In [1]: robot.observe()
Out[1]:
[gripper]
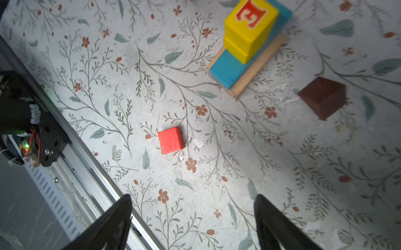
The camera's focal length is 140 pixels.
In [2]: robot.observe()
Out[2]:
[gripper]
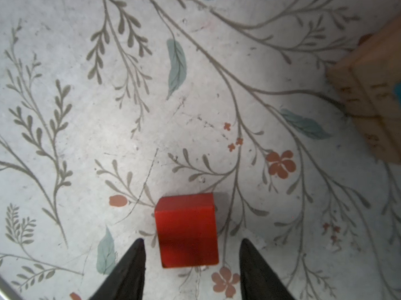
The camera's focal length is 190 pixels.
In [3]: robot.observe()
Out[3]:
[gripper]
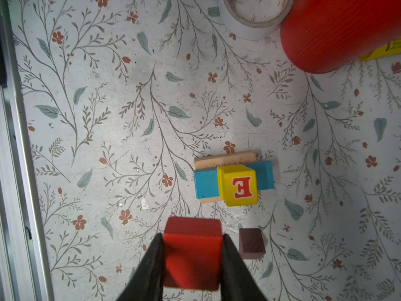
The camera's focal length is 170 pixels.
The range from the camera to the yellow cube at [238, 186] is 154mm.
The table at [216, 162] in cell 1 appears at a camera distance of 191mm.
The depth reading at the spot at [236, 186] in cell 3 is 154mm.
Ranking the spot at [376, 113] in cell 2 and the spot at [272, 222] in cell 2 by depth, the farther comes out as the spot at [272, 222] in cell 2.
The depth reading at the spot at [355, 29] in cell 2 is 89mm.
